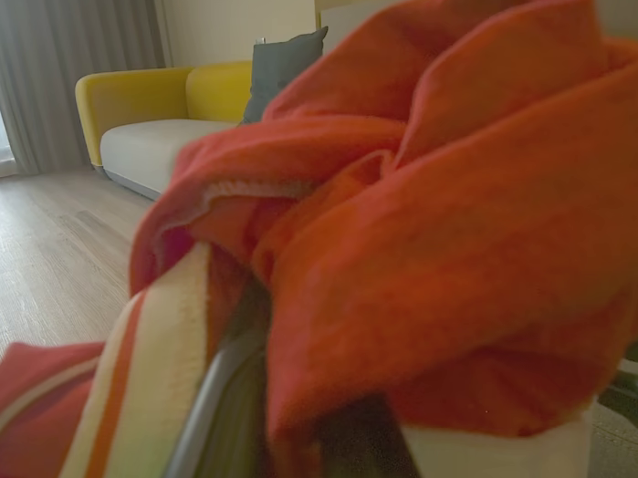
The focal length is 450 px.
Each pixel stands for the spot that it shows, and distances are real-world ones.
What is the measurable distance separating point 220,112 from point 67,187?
3.415 ft

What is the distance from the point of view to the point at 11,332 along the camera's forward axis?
1.184 m

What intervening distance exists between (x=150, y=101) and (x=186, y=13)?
91.1cm

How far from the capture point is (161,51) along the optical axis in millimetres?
3458

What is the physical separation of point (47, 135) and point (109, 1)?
3.575ft

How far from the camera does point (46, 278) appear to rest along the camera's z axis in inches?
58.48

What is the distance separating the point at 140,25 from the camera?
3311mm

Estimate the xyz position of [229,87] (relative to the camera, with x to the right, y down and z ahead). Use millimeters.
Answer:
(-479, -809, 2335)

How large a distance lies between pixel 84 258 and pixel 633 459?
1.673 m

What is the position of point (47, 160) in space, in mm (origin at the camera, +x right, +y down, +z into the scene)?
(-1935, -559, 3073)

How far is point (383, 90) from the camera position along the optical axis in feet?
0.300

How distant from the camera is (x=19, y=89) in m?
2.878

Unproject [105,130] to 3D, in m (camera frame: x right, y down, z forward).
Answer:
(-1.274, -0.643, 2.589)

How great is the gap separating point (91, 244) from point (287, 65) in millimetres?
1081

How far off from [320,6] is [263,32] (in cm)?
46.0

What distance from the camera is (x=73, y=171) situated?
3041 mm

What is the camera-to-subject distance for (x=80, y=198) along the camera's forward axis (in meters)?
2.359

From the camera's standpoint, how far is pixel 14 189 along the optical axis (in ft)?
8.739
